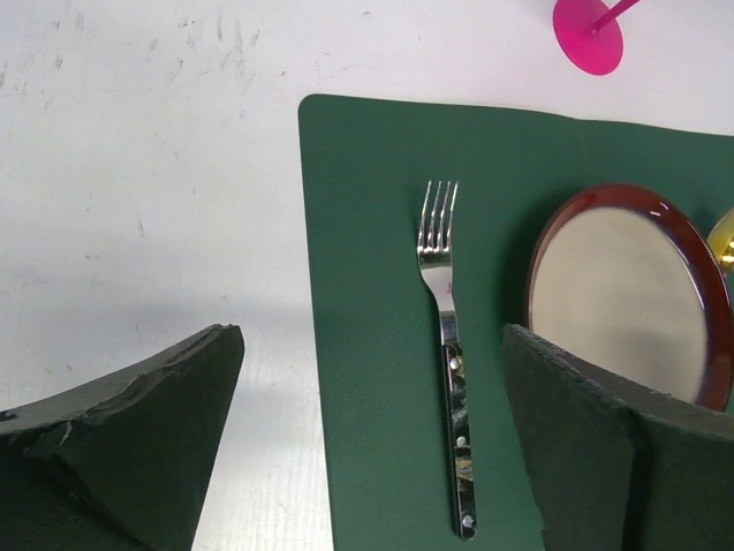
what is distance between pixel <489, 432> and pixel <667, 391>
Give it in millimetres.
~152 mm
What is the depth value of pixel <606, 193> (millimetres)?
Roughly 325 mm.
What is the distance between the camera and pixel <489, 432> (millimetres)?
Roughly 282 mm from the viewpoint.
